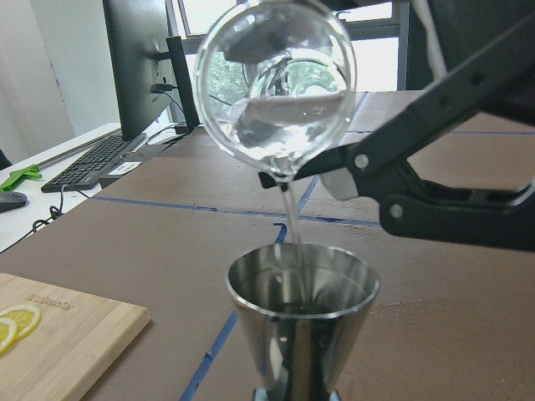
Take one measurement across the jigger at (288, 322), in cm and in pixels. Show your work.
Physical size ≈ 4.7 cm
Endpoints: (240, 322), (363, 322)
Size in the image = 363 − 240 = 123 px
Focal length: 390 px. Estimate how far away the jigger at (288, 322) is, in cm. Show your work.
Distance from the camera = focal length × physical size ÷ size in the image = 390 × 4.7 ÷ 123 = 14.9 cm
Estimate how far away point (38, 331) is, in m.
0.396
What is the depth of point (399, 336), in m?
0.365
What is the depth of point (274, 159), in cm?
13.1
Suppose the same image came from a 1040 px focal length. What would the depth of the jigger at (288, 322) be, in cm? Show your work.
Distance from the camera = focal length × physical size ÷ size in the image = 1040 × 4.7 ÷ 123 = 39.7 cm
